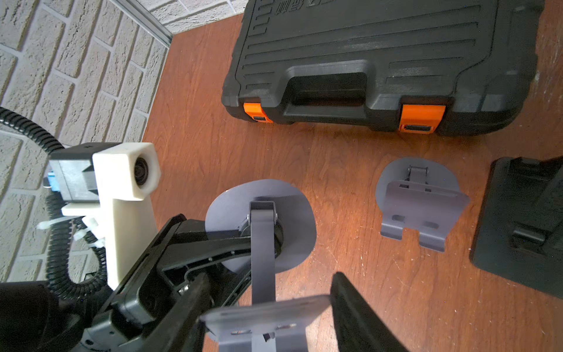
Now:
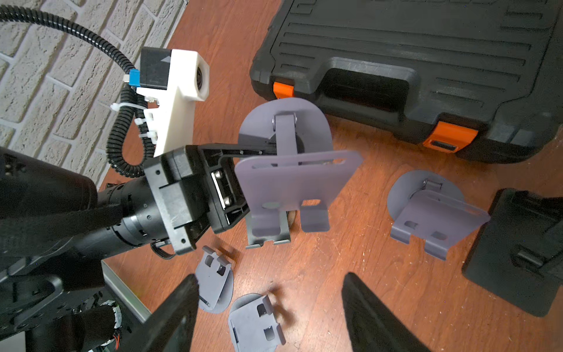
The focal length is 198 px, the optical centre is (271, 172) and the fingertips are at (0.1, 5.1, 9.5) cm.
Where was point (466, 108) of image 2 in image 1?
[425, 85]
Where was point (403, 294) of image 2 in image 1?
[410, 295]
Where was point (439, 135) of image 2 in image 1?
[409, 119]
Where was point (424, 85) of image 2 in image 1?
[379, 72]
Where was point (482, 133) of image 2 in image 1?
[449, 107]
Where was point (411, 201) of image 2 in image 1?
[389, 194]
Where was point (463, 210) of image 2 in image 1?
[441, 194]
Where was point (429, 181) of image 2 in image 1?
[413, 167]
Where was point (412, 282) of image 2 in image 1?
[418, 281]
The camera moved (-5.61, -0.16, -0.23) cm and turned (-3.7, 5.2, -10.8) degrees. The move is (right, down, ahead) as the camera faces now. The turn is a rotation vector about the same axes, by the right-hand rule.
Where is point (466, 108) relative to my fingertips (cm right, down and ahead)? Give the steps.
Same point in image 1: (425, 85)
Lens distortion: small
Corrected for the turn = (425, 85) rotated by (3.7, -5.2, 10.8) degrees = (415, 104)
Disparity in x = 415 - 466 = -51 px
Pixels from centre = 415 - 271 = 144 px
Depth = (focal length * move right - pixels from centre * move ahead) / disparity = (198 * (-5.61) - 144 * (-0.23)) / (-51) = (-1110.78 - (-33.12)) / (-51) = -1077.66 / (-51) = 21.1 cm
Right of the camera ~ 20.9 cm
Down from the camera ~ -6.5 cm
From the fingertips = (right, down, depth) - fingertips = (20.9, -6.5, 21.1) - (0.1, 5.1, 9.5) = (20.8, -11.6, 11.6) cm
If I closed now, would that point be between the fingertips? no
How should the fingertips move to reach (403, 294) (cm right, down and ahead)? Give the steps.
Same point in image 1: (410, 295)
Lens distortion: small
Corrected for the turn = (410, 295) rotated by (3.7, -5.2, 10.8) degrees = (359, 292)
Disparity in x = 359 - 403 = -44 px
Pixels from centre = 359 - 271 = 88 px
Depth = (focal length * move right - pixels from centre * move ahead) / disparity = (198 * (-5.61) - 88 * (-0.23)) / (-44) = (-1110.78 - (-20.24)) / (-44) = -1090.54 / (-44) = 24.8 cm
Right of the camera ~ 16.6 cm
Down from the camera ~ 14.2 cm
From the fingertips = (right, down, depth) - fingertips = (16.6, 14.2, 24.8) - (0.1, 5.1, 9.5) = (16.5, 9.1, 15.3) cm
If I closed now, would that point be between the fingertips? no
